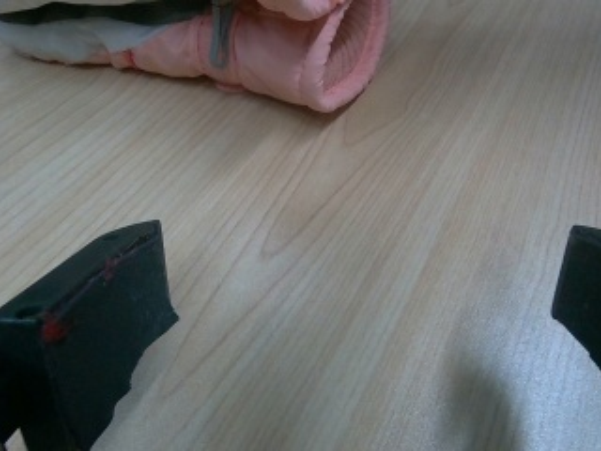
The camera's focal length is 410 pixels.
For this image, determine the depth of the surface at 230,102. Answer in centimetres. Answer: 18.5
i need the depth for the surface at 201,282
Answer in centimetres. Answer: 13.1
Estimate depth: the surface at 109,401. Answer in centimetres. Answer: 7.2
Is the surface at 89,282 further away from the camera than the surface at 168,98? True or false? Answer: False.
Depth reading at the surface at 64,124? Answer in centimetres. Answer: 18.3
Please report the distance between the lens and the surface at 312,134. Answer in centimetres. Answer: 16.9
What's the straight distance from the surface at 64,124 over to the surface at 109,401? Answer in centimetres. Answer: 15.1
How distant is the surface at 230,102 from the surface at 312,134? Answer in centimetres. Answer: 4.4
